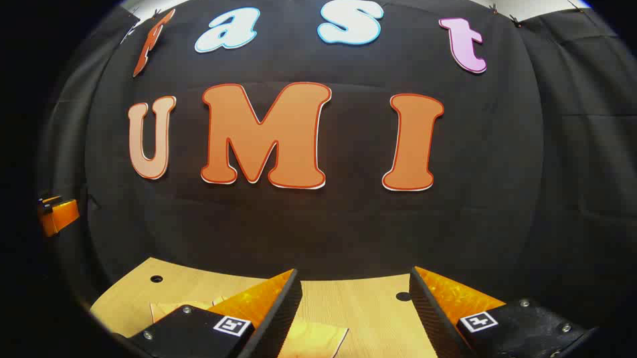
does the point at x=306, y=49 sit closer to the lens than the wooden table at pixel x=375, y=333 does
No.
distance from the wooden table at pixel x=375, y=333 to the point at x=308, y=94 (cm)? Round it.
70 centimeters.
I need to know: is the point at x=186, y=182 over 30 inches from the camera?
No.
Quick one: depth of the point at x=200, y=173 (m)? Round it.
0.57 meters.
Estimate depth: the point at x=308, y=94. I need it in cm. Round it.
52 centimeters.
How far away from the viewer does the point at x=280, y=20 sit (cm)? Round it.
48 centimeters.
